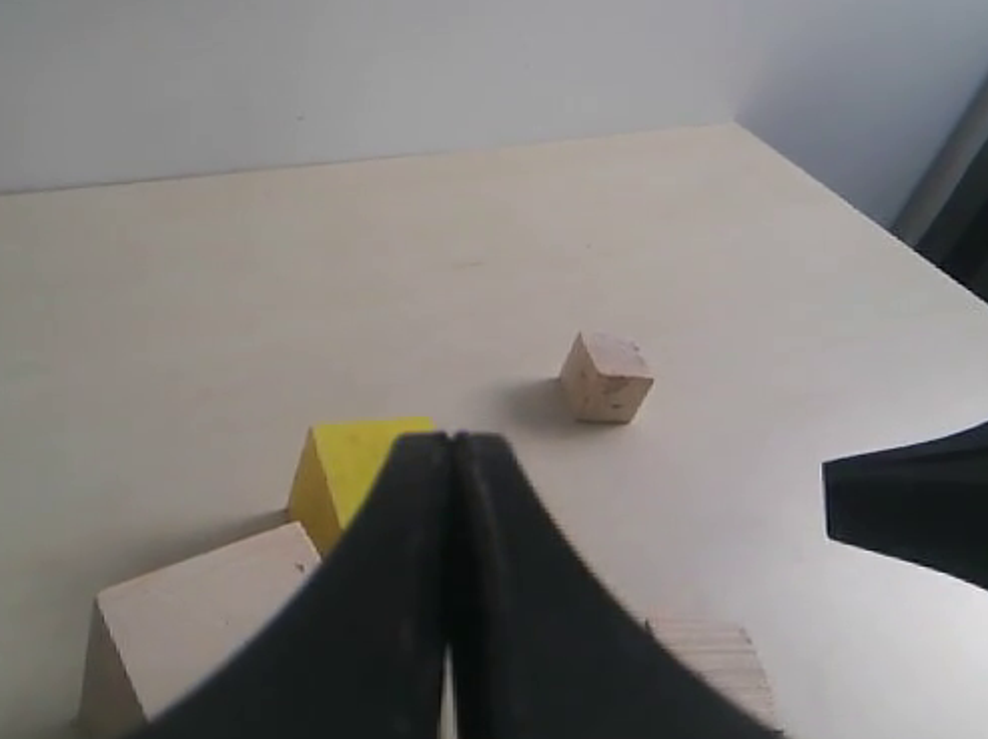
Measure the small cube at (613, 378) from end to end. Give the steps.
Actual span ≈ 5.9 cm
Endpoints: (560, 378), (652, 378)
Span in the image = 652 - 560 = 92 px
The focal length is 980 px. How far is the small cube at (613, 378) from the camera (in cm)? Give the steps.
Distance = focal length × actual span / span in the image = 980 × 5.9 / 92 = 62.8 cm
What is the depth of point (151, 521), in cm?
47.1
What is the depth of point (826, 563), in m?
0.570
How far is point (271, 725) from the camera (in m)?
0.061
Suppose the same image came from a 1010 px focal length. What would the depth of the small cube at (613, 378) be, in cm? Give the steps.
Distance = focal length × actual span / span in the image = 1010 × 5.9 / 92 = 64.8 cm
